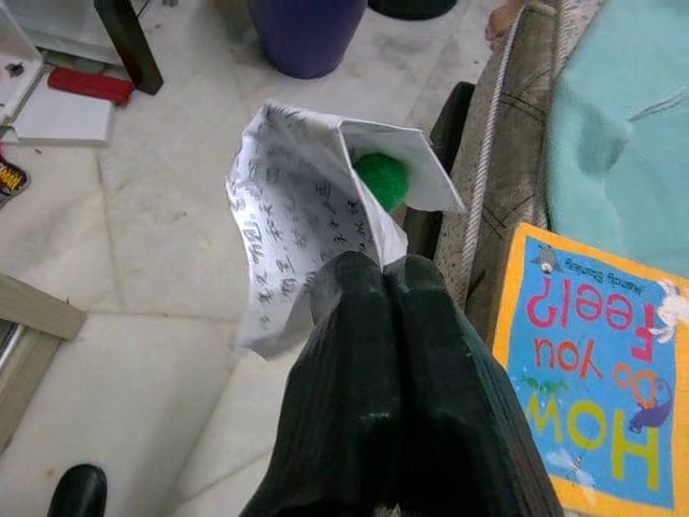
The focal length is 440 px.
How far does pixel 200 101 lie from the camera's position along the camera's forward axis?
873mm

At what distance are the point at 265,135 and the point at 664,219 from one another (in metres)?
0.376

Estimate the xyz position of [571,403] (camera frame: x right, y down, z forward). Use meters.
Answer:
(0.155, 0.099, 0.294)

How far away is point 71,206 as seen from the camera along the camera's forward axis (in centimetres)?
77.3

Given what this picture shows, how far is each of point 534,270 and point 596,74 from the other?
214 mm

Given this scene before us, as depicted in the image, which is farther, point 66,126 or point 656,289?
point 66,126

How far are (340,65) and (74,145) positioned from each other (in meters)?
0.544

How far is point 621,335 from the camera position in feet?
1.029

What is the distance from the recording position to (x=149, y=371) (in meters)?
0.698

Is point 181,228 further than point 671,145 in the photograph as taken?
Yes

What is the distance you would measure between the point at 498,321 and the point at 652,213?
0.179 metres

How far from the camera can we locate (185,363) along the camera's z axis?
70.7cm

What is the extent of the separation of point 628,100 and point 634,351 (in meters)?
0.234

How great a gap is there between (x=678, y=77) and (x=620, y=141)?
11.9 centimetres

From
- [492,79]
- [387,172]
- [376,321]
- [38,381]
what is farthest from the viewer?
[38,381]

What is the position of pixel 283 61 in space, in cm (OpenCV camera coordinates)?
(-11.6, -38.9, 88.1)

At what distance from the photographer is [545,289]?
32.1 centimetres

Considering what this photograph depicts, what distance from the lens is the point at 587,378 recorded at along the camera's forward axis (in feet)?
0.986

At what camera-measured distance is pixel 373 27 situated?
38.46 inches

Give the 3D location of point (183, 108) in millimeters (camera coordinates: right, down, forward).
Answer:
(-311, -290, 864)

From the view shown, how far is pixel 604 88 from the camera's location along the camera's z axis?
1.302 feet

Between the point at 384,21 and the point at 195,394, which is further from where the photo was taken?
the point at 384,21

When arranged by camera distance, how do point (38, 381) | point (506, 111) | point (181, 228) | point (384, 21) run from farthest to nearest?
point (384, 21)
point (181, 228)
point (38, 381)
point (506, 111)
